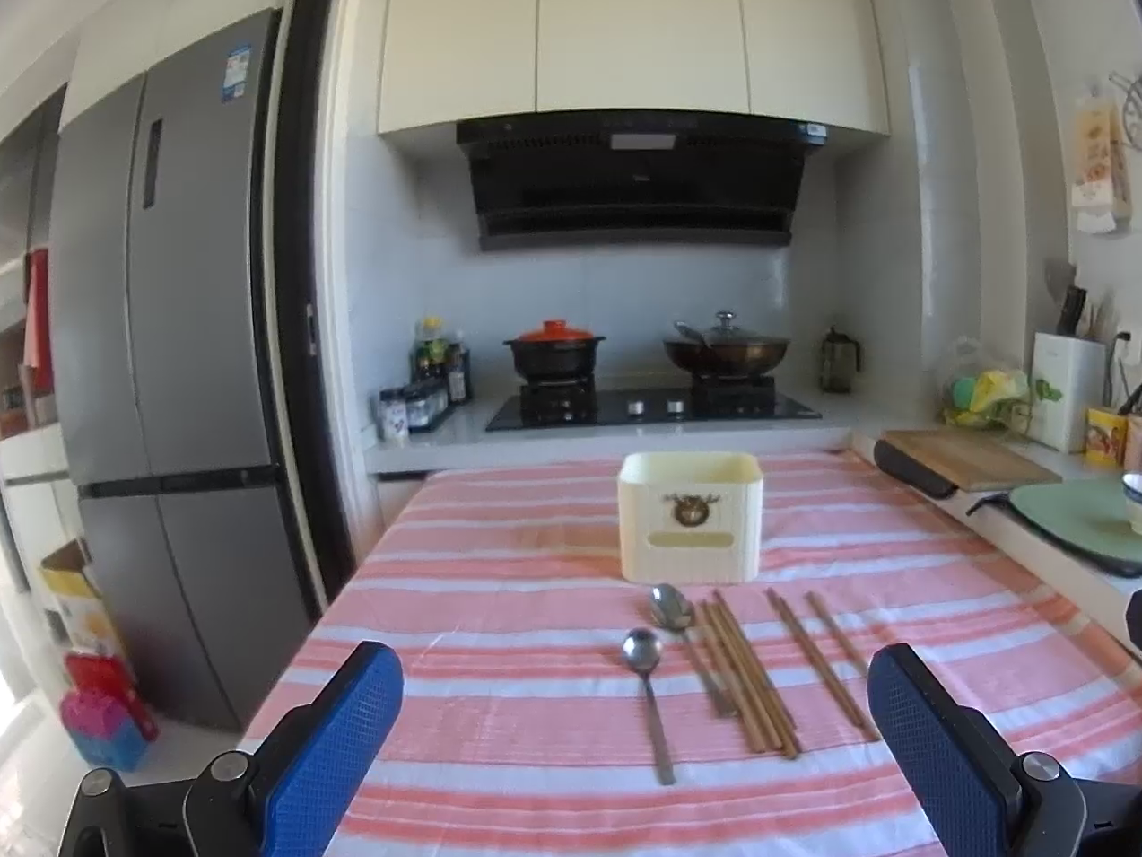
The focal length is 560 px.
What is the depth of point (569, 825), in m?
0.318
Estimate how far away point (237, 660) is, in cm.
112.1
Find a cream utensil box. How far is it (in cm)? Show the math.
Pixel: (690, 512)
Endpoints: (619, 518), (761, 518)
Apparent span = 761 - 619 = 142 px
Actual span ≈ 15.8 cm
Depth = focal length * actual span / apparent span = 560 * 15.8 / 142 = 62.3 cm
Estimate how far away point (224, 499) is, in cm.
98.9
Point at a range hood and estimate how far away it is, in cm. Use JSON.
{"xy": [585, 176], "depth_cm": 126.8}
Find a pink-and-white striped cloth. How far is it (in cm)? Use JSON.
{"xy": [510, 836], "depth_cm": 30.5}
